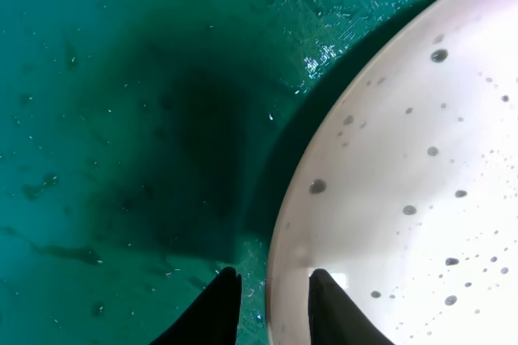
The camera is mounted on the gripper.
Prompt: How far should the end effector advance along its axis to be level with the wet tray @ column 82, row 144? Give it in meters.
Response: About 0.016 m

Prompt: Which direction and how far sideways to align the fingertips with the wet tray @ column 82, row 144? Give it in meters.
Response: Left 0.057 m

